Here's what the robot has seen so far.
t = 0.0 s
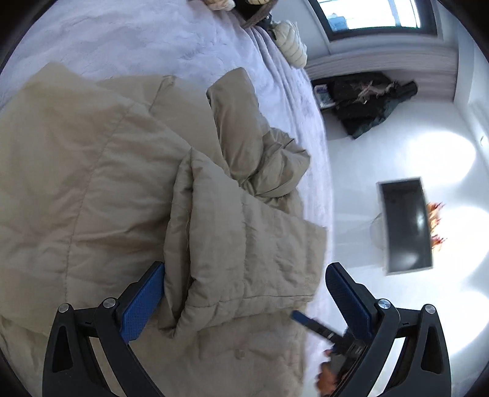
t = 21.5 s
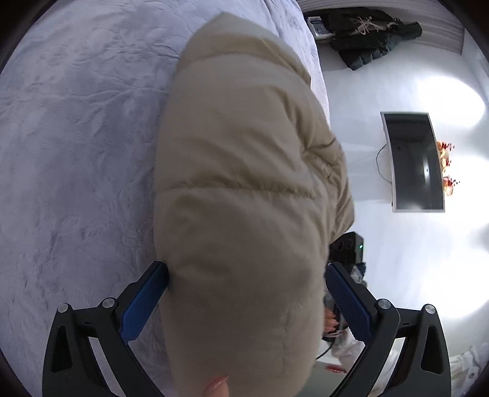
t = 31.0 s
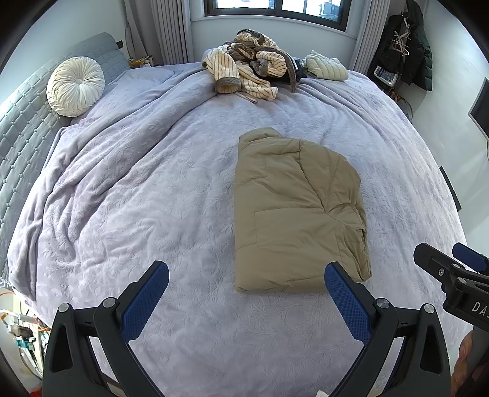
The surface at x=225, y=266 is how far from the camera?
38.1cm
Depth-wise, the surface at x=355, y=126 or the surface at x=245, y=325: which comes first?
the surface at x=245, y=325
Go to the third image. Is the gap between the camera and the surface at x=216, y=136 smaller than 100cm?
yes
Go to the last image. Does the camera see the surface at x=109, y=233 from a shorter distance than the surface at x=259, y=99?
yes
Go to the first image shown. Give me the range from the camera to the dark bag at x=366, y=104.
124.7cm
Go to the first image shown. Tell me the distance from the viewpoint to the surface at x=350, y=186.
147.7cm
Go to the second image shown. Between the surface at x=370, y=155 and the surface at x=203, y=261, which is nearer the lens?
the surface at x=203, y=261
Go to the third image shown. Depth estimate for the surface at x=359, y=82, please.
93.5cm
